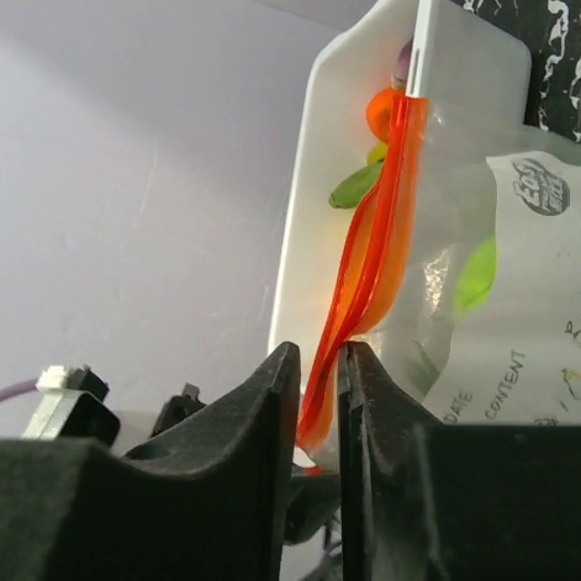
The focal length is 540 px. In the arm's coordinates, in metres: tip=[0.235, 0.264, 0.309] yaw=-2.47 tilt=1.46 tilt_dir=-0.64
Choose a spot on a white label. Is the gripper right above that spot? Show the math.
White label: at (533, 358)
Spot straight below the gripper: (462, 368)
Error right in the image ~ 0.001 m
Error up in the image ~ 0.006 m
Image right, in the arm's axes = (cos(yaw), sin(yaw)) = (cos(-2.47), sin(-2.47)) = (-0.783, -0.622)
Image up, in the arm's axes = (-sin(yaw), cos(yaw)) = (0.622, -0.783)
Move = error right * image right + error up * image up = 0.001 * (-0.783, -0.622) + 0.006 * (0.622, -0.783) = (0.003, -0.005) m
Target = tip + move = (0.235, 0.264) + (0.003, -0.005) = (0.238, 0.259) m
Length of the move = sqrt(0.003**2 + (-0.005)**2) = 0.006 m
Lined up (within 0.02 m)? 0.006 < 0.02, so yes
